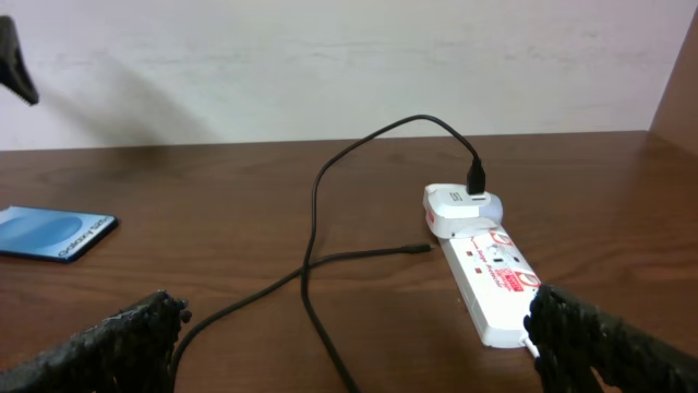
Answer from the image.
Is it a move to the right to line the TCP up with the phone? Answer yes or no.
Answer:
No.
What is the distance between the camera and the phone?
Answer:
Around 389 millimeters.
